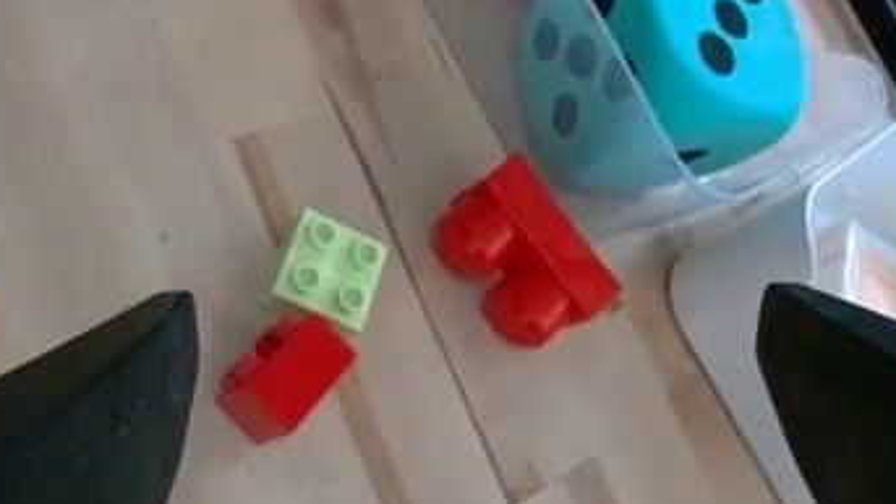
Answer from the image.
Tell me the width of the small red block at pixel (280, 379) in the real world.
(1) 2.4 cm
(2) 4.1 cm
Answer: 1
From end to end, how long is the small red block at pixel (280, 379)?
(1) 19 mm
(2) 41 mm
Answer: 2
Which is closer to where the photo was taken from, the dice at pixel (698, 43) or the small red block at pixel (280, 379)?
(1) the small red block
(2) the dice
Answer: 1
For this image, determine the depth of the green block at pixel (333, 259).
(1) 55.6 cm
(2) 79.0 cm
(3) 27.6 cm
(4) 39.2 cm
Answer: 3
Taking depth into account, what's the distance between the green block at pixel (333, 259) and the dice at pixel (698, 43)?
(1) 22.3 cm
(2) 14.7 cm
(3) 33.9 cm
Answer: 2
